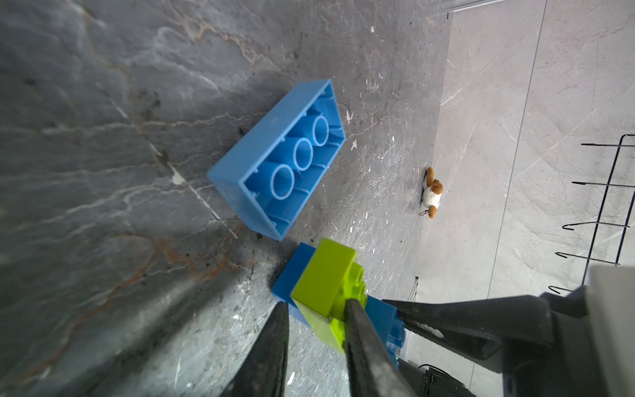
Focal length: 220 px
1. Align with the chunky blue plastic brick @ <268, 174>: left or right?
left
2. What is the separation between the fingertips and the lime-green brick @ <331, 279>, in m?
0.016
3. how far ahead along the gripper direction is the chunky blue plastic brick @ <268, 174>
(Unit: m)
0.012
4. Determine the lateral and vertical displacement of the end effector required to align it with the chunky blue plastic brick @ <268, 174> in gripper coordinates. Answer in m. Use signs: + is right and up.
(-0.018, 0.056)
